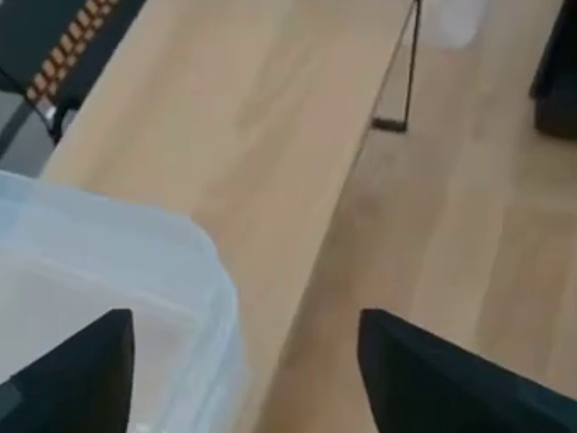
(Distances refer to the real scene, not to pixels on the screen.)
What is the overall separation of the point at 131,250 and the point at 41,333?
8.5 cm

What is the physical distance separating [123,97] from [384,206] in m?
0.234

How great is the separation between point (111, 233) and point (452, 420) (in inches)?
8.34

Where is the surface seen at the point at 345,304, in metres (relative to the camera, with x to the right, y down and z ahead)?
(0.043, 0.070, 0.443)

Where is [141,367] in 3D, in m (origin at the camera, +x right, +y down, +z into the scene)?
(-0.078, 0.080, 0.281)

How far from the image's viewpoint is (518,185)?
1.574ft

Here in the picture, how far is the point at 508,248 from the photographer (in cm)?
45.2

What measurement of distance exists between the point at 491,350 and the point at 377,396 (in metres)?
0.345

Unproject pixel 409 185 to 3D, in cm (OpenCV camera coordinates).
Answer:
(10.0, -2.5, 49.2)

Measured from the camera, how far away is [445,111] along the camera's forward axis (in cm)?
52.9

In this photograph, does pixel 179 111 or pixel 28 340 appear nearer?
pixel 28 340

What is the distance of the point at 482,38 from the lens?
1.861ft

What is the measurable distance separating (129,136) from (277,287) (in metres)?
0.156

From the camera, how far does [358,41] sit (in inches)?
15.08

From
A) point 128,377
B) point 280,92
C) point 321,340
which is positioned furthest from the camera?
point 321,340

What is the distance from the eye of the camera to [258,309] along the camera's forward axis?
0.958 ft

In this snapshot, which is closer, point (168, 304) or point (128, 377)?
point (128, 377)

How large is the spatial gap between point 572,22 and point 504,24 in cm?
6.0

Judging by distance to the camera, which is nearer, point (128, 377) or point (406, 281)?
point (128, 377)

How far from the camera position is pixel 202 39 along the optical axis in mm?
408

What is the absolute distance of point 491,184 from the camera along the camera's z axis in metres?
0.483

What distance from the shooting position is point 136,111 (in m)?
0.381

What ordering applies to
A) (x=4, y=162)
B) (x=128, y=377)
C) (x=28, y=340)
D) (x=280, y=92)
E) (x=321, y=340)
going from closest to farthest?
(x=128, y=377), (x=28, y=340), (x=280, y=92), (x=321, y=340), (x=4, y=162)
